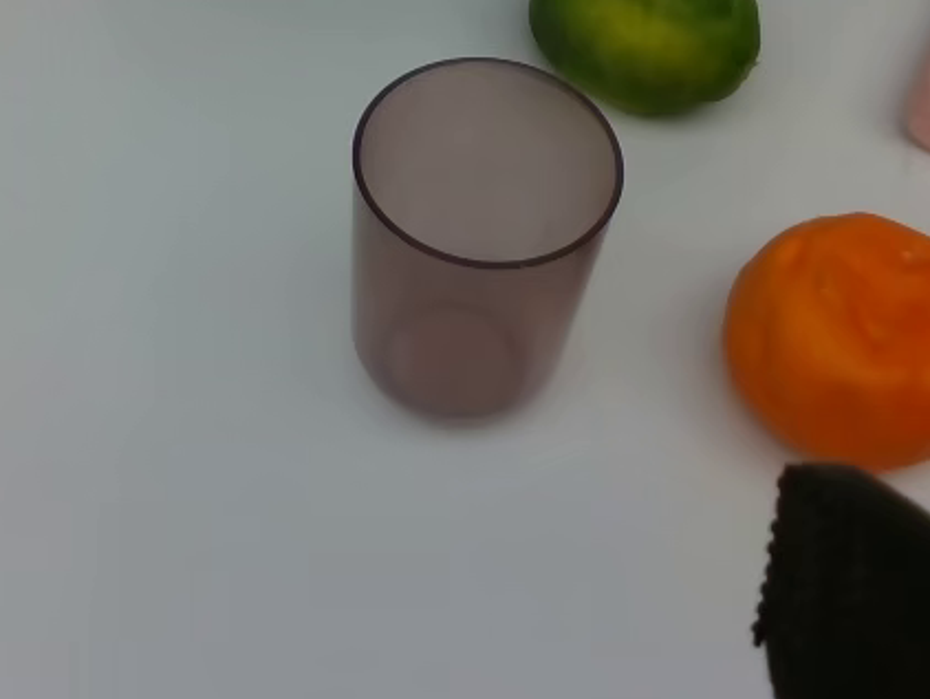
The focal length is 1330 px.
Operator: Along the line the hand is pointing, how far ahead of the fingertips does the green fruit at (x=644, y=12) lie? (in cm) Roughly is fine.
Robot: The green fruit at (x=644, y=12) is 32cm ahead.
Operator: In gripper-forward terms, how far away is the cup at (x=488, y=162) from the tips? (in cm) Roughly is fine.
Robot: 23cm in the pointing direction.
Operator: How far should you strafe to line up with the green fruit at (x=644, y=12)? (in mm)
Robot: Best guess: 103mm to the right.
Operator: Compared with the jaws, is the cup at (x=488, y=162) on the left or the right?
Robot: Right.
